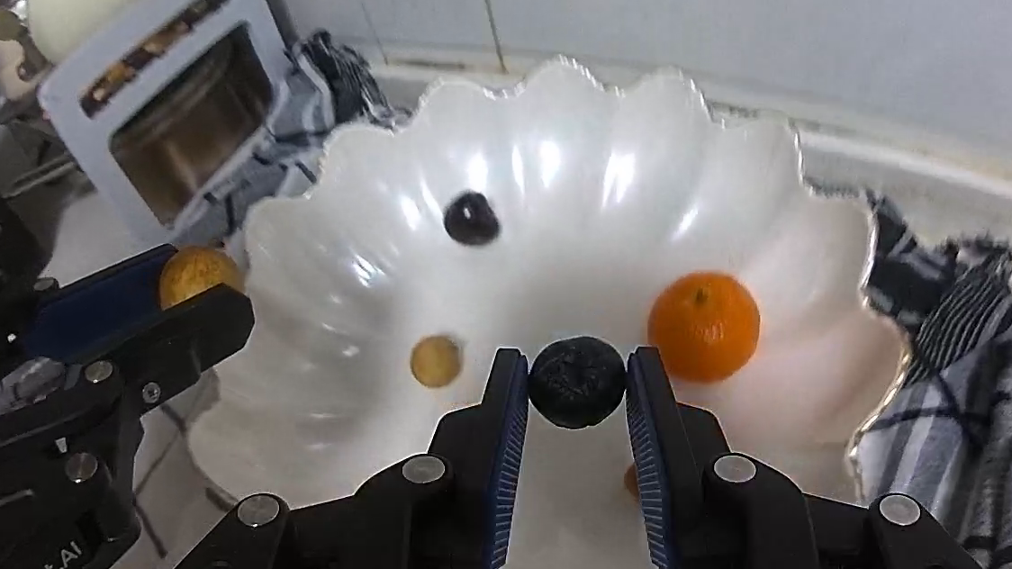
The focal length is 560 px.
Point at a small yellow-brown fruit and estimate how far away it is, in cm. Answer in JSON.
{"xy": [436, 361], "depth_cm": 23.0}
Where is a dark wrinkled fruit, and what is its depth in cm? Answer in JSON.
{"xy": [575, 390], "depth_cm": 11.3}
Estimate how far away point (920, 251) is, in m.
0.24
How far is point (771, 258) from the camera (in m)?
0.24
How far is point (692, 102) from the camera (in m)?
0.27
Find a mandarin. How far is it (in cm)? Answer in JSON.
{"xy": [704, 327], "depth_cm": 20.9}
